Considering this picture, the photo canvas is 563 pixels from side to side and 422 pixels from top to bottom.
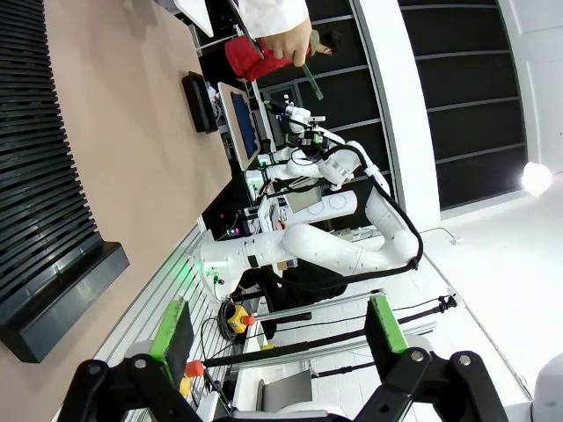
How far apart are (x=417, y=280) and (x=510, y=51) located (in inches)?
174.79

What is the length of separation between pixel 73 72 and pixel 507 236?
5239 mm

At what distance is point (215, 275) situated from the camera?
1011mm

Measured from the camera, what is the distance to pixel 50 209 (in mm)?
251

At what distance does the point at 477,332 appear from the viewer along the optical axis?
2.684m

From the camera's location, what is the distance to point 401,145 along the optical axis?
14.885 feet

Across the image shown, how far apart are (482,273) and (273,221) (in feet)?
9.507

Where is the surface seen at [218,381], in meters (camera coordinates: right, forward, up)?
(-0.187, 0.853, -0.498)

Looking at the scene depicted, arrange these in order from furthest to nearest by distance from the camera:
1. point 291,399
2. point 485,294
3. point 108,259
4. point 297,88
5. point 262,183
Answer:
point 297,88
point 485,294
point 262,183
point 291,399
point 108,259

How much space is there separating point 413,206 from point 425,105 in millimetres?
1655

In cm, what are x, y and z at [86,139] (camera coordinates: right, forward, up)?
(-25.8, 36.0, 10.1)

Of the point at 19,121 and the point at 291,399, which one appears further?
the point at 291,399

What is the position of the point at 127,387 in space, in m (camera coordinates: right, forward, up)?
(-0.059, 0.100, -0.066)

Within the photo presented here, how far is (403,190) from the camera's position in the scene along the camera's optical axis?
4802 millimetres

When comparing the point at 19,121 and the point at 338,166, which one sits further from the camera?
the point at 338,166

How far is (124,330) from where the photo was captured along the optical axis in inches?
21.75

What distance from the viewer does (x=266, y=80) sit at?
4.605m

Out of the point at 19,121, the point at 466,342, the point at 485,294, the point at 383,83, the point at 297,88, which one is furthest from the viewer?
the point at 297,88

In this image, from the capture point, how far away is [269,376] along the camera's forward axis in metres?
1.260

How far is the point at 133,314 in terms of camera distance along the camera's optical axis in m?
0.601

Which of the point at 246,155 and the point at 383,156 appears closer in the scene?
the point at 246,155

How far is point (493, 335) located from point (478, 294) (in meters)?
0.716

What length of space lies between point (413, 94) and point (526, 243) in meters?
2.802
